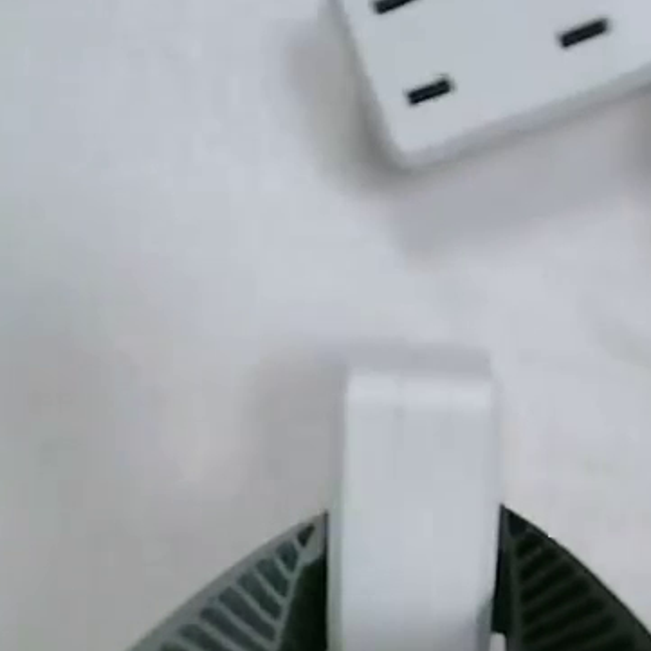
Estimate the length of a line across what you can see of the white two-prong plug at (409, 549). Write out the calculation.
True size ≈ 2.2 cm
Edge pixels: (329, 544), (494, 555)
Size in the image = sqrt((494 - 329)^2 + (555 - 544)^2) = 165 px
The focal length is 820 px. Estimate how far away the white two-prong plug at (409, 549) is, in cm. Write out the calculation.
Depth = focal length * true size / size in the image = 820 * 2.2 / 165 = 10.9 cm
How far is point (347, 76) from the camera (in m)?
0.12
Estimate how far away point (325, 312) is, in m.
0.12
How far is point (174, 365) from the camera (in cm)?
13.0
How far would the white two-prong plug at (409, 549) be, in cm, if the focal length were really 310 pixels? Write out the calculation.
Depth = focal length * true size / size in the image = 310 * 2.2 / 165 = 4.1 cm
